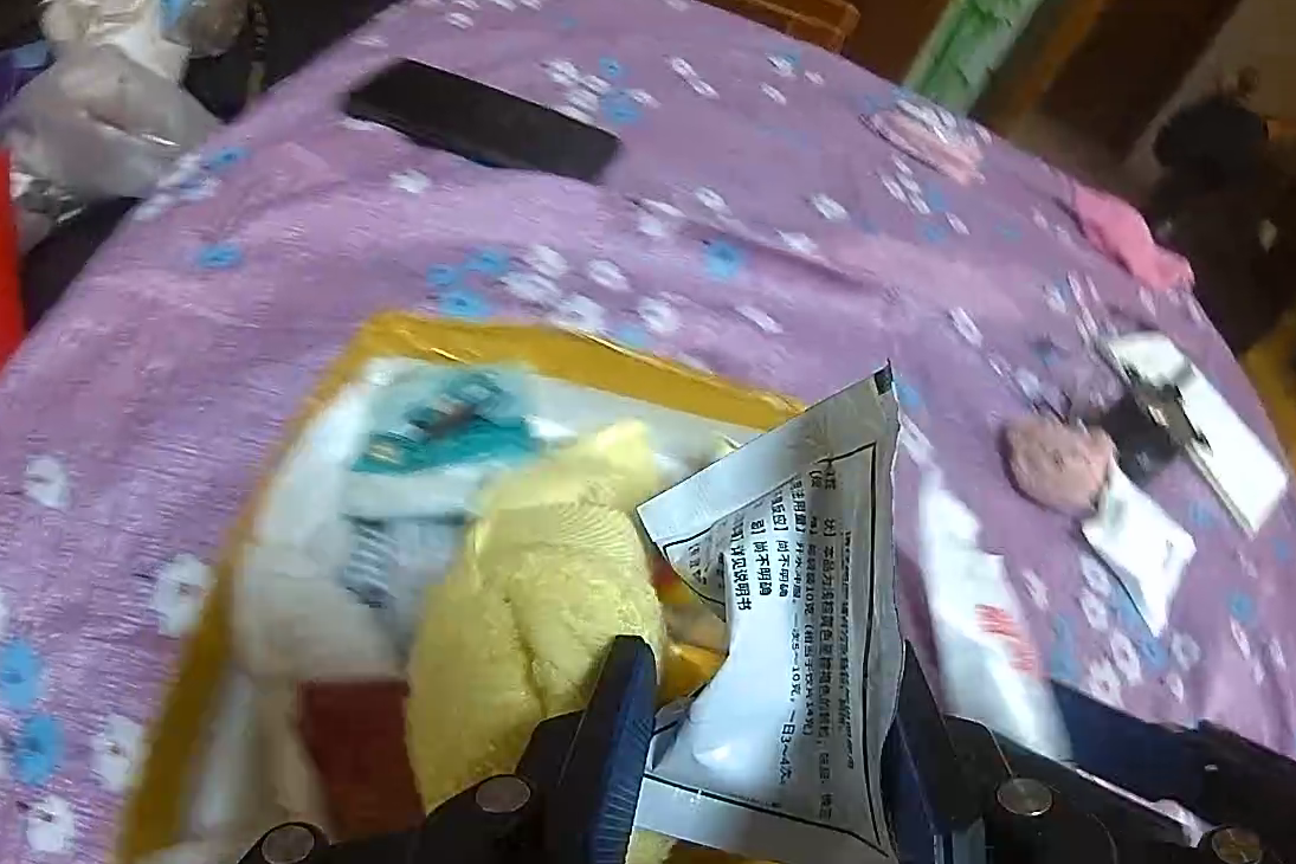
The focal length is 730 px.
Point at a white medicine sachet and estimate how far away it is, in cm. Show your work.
Location: (792, 614)
Edge pixels: (763, 433), (771, 859)
Span in pixels = √((771 - 763)² + (859 - 433)²) = 426 px
True span ≈ 7.0 cm
Depth = focal length · true span / span in pixels = 730 · 7.0 / 426 = 12.0 cm
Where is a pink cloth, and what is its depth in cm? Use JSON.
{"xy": [1123, 230], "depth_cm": 67.6}
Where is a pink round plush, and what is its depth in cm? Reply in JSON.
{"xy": [1058, 460], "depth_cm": 35.2}
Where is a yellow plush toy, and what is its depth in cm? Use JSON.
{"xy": [520, 603], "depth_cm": 11.8}
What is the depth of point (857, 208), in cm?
47.7
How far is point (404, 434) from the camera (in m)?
0.201
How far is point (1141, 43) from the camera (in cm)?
352.3
